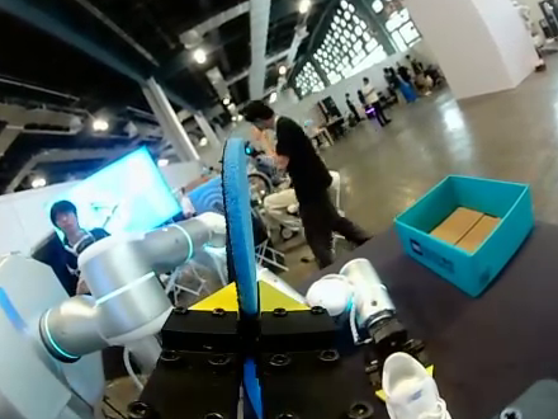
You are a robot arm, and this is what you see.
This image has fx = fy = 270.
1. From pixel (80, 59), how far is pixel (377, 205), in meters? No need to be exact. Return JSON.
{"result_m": 5.4}
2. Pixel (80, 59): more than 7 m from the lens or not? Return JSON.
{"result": false}
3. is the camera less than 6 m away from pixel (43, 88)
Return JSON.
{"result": true}
